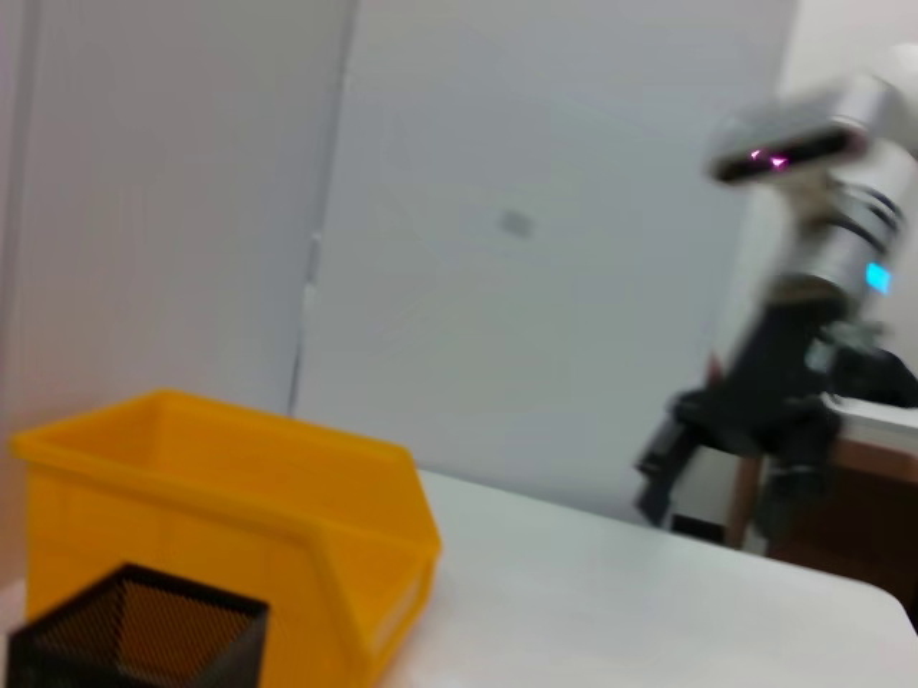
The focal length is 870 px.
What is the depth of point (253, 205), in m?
0.742
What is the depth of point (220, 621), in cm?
37.2
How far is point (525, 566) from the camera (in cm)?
70.2
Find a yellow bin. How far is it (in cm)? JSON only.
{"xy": [301, 516], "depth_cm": 43.6}
